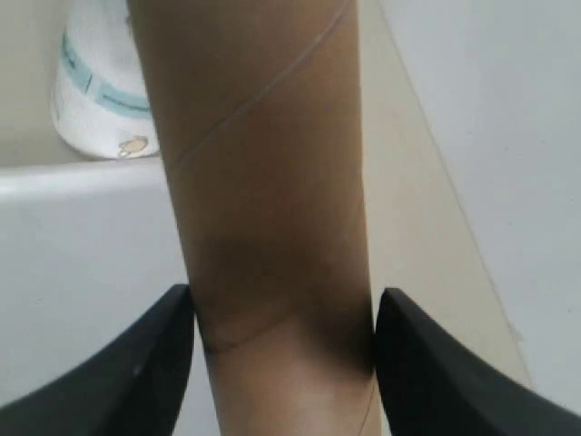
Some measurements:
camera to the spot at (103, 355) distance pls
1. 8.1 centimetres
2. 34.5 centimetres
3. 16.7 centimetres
1
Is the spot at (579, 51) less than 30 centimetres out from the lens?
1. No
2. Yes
1
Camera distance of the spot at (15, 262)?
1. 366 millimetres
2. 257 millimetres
2
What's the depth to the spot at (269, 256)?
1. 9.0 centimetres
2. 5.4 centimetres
1
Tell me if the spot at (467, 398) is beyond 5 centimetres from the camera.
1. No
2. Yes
2
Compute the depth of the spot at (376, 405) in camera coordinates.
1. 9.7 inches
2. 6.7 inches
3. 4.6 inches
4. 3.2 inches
3
